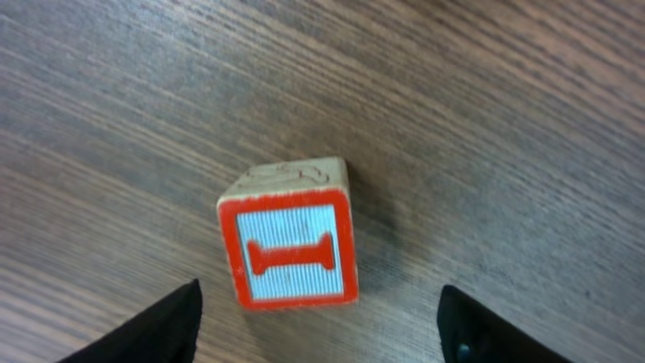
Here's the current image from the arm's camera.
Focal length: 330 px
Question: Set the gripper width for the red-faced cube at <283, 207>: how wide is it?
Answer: 29mm

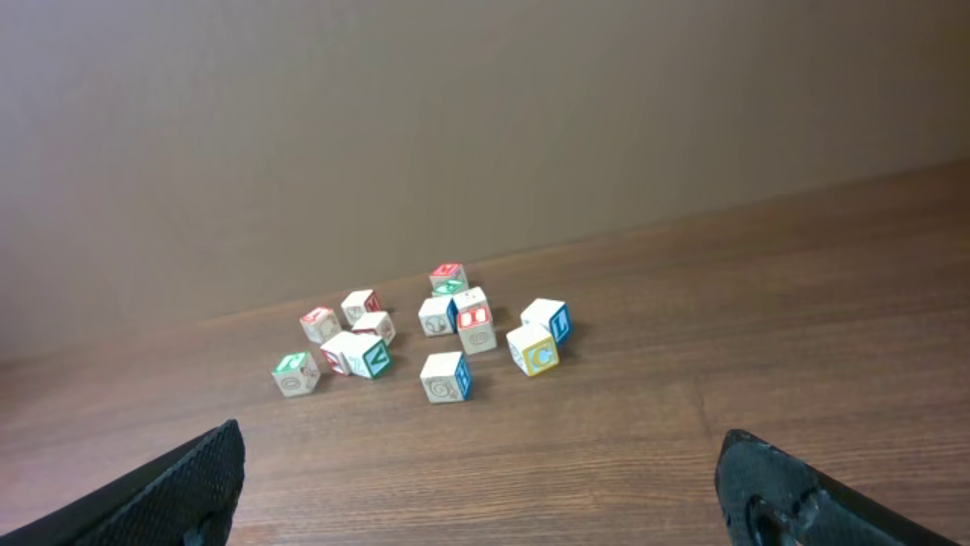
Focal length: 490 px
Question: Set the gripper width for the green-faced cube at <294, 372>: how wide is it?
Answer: 39mm

